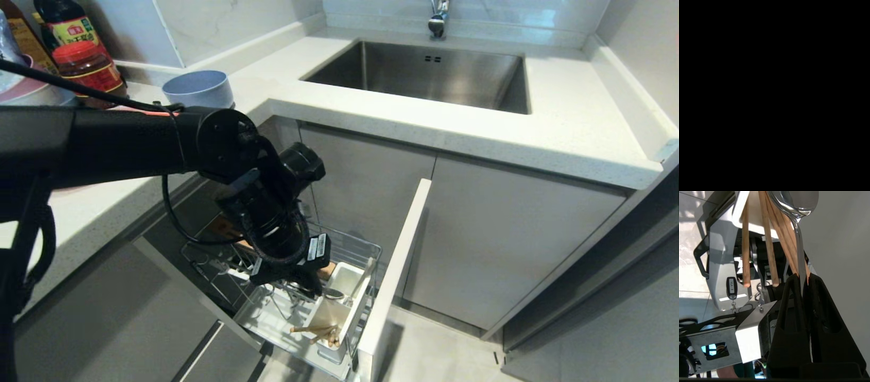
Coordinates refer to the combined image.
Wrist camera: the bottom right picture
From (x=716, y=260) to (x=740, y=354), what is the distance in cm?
37.4

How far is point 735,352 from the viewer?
432 millimetres

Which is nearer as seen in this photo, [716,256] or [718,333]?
[718,333]

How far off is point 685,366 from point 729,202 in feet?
1.498

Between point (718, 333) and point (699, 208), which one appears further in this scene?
point (699, 208)

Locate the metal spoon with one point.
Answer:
(800, 207)

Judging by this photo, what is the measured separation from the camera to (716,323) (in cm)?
40.8

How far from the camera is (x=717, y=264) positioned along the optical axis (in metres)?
0.675

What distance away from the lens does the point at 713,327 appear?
397 mm

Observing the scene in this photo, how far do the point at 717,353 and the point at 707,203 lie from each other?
0.603 m

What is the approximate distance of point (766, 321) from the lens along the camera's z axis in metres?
0.430

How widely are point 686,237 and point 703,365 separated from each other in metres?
0.617

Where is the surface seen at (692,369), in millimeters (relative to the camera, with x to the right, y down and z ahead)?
(-185, 189, 403)

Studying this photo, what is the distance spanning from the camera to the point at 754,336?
419mm

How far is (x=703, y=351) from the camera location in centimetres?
41.0

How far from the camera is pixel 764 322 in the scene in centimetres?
42.6

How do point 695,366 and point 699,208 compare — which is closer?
point 695,366

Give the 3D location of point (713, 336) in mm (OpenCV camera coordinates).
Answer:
(-136, 112, 397)
